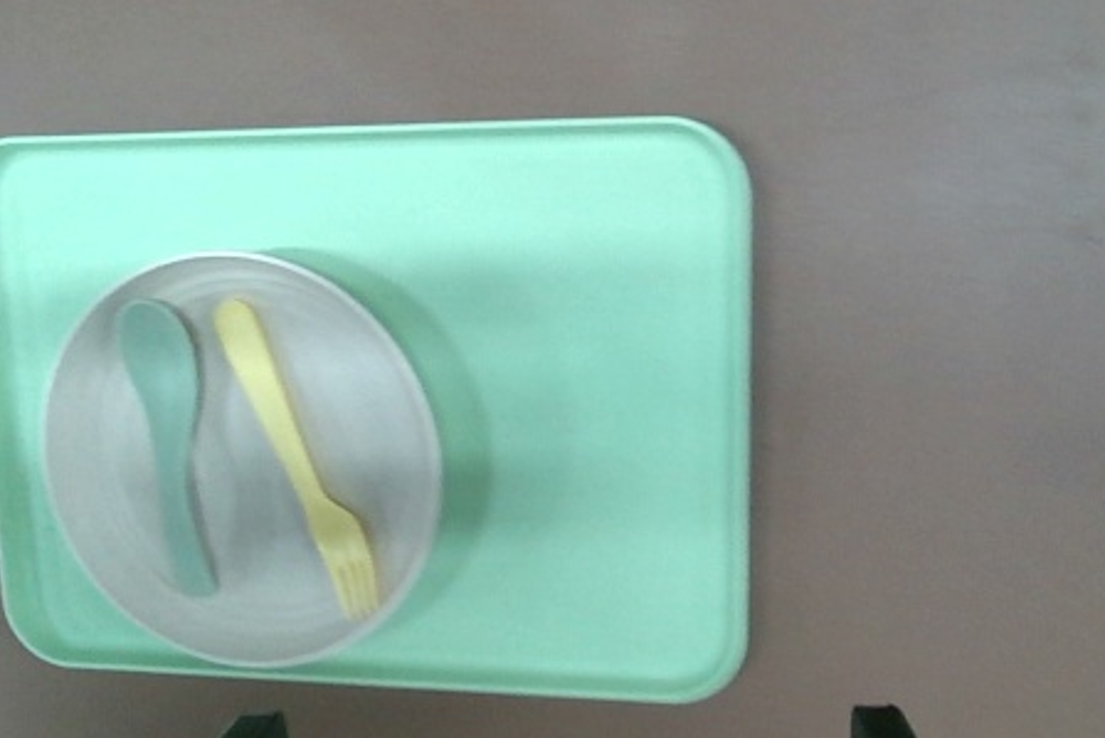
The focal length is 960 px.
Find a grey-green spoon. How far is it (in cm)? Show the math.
Pixel: (149, 329)
Endpoints: (145, 300), (215, 588)
Size in pixels = √((215 − 145)² + (588 − 300)²) = 296 px
Real size ≈ 14.4 cm
Depth = focal length × real size / size in pixels = 960 × 14.4 / 296 = 46.7 cm
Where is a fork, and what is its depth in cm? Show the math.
Pixel: (336, 526)
Endpoints: (229, 300), (372, 610)
Size in pixels = √((372 − 229)² + (610 − 300)²) = 341 px
Real size ≈ 16.1 cm
Depth = focal length × real size / size in pixels = 960 × 16.1 / 341 = 45.3 cm
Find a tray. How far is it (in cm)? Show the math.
Pixel: (556, 267)
Endpoints: (352, 129), (352, 682)
Size in pixels = 682 − 129 = 553 px
Real size ≈ 26.9 cm
Depth = focal length × real size / size in pixels = 960 × 26.9 / 553 = 46.7 cm
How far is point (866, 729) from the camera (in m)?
0.140
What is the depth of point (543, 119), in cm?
42.0
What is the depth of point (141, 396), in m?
0.447
